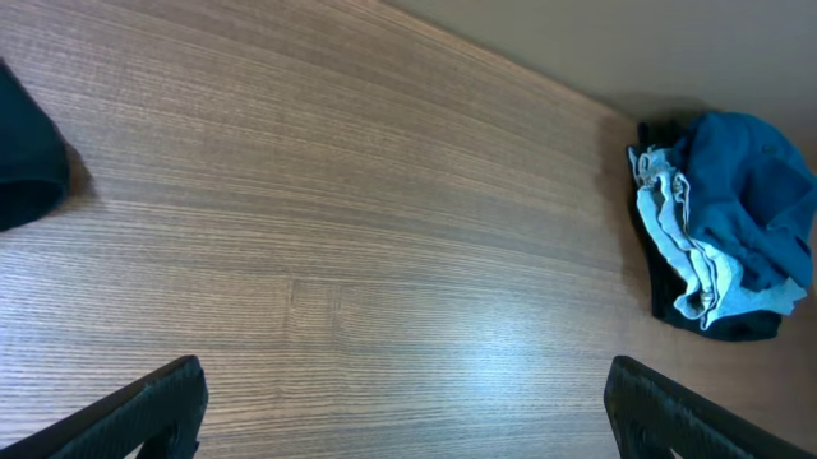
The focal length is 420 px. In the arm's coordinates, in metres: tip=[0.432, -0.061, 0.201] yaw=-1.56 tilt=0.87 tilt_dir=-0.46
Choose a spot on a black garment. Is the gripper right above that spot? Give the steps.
Black garment: pixel (32, 147)
Going straight down, the gripper lands at: (255, 362)
Offset right in the image ≈ -0.137 m
Offset up in the image ≈ 0.114 m
Image right, in the arm's axes = (cos(yaw), sin(yaw)) = (cos(-1.56), sin(-1.56)) = (0.011, -1.000)
Image up, in the arm's axes = (-sin(yaw), cos(yaw)) = (1.000, 0.011)
Move = offset right * image right + offset up * image up = -0.137 * (0.011, -1.000) + 0.114 * (1.000, 0.011) = (0.112, 0.138) m
Target = tip + move = (0.432, -0.061) + (0.112, 0.138) = (0.544, 0.077) m
Length of the move = sqrt(0.112^2 + 0.138^2) = 0.178 m
Lined up (within 0.02 m)? 0.178 >= 0.02, so no
